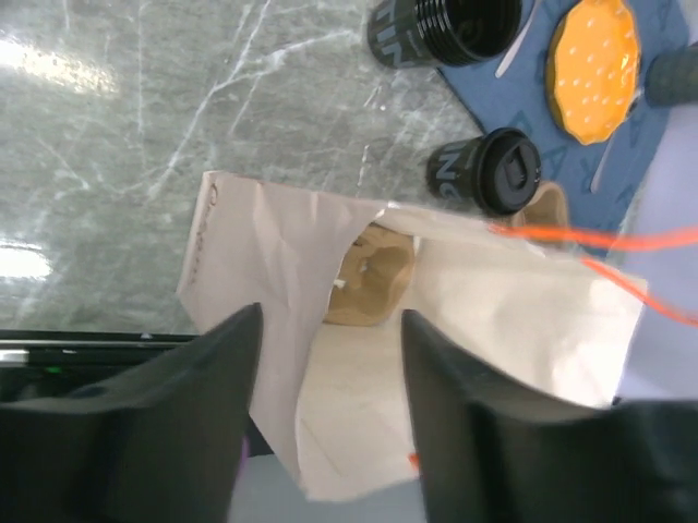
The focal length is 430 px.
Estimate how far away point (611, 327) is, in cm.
27.6
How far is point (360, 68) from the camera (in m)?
0.42
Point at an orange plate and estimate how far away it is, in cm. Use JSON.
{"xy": [594, 48], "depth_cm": 58.9}
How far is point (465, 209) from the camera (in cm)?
53.8
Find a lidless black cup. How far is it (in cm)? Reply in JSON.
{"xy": [412, 33], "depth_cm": 35.5}
